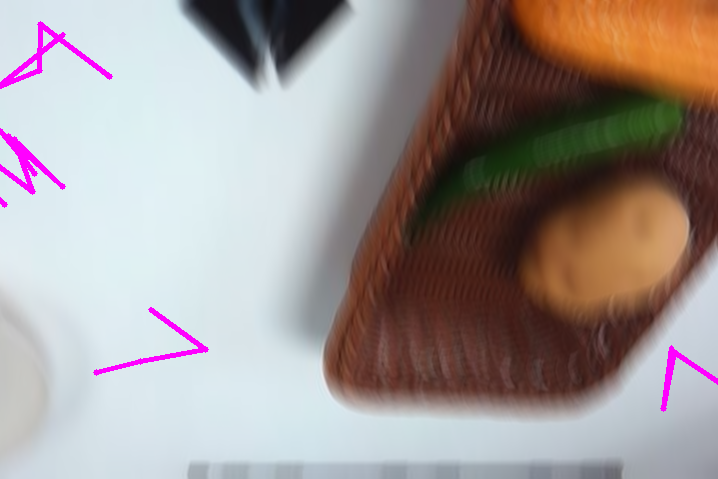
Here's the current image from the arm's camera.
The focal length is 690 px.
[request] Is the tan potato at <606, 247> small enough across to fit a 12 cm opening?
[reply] yes
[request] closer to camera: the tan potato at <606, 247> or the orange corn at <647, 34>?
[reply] The orange corn is closer.
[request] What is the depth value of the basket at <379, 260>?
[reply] 34.8 cm, roughly.
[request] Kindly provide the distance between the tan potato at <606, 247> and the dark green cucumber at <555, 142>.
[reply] roughly 6.1 cm
